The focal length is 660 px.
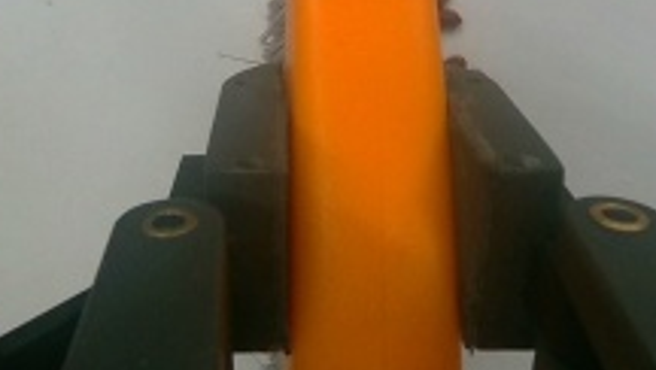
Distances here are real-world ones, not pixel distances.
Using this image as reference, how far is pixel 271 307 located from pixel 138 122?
0.542ft

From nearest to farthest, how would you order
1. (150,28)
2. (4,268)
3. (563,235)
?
1. (563,235)
2. (4,268)
3. (150,28)

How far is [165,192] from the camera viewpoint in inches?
8.61

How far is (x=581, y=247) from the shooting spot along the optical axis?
0.234ft

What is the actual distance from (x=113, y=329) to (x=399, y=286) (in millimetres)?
39

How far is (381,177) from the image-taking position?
85 mm

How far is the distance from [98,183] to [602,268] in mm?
189

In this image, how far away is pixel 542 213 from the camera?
0.259 ft

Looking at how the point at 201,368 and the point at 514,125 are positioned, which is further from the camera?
the point at 514,125

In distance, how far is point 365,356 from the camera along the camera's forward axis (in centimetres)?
8.4

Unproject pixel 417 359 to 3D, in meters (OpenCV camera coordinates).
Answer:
(0.011, 0.022, 0.085)

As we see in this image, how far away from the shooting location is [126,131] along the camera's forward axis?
9.04 inches

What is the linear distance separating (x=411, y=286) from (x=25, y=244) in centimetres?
17.4

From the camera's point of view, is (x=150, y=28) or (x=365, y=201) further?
(x=150, y=28)

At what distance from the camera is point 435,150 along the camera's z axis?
0.287ft

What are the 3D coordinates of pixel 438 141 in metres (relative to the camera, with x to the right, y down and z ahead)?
(0.015, -0.006, 0.088)

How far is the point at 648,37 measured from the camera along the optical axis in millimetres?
217
